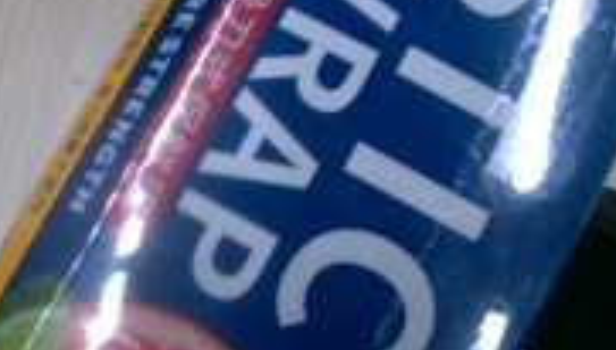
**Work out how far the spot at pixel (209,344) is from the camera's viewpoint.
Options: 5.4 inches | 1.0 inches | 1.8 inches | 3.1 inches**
3.1 inches

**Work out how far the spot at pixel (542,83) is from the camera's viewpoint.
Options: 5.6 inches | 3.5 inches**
3.5 inches

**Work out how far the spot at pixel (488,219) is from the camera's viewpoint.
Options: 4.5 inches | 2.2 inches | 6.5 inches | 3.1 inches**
3.1 inches

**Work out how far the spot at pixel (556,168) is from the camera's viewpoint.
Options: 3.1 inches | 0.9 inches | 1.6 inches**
3.1 inches

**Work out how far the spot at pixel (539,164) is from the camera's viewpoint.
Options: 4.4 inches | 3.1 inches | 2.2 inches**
3.1 inches

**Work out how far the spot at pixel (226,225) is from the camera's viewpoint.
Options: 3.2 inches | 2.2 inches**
3.2 inches

